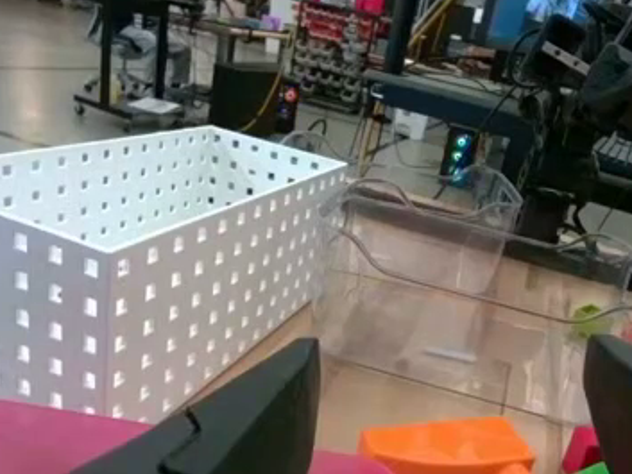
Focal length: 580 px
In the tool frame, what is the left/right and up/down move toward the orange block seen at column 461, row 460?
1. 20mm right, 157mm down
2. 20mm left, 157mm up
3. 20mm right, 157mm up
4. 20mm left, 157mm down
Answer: 1
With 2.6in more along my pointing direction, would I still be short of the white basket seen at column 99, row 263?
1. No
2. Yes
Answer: 2
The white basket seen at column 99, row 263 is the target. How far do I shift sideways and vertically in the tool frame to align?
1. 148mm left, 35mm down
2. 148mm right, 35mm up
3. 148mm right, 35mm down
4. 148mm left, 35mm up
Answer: 1
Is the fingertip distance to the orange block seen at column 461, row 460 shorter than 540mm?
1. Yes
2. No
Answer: 1
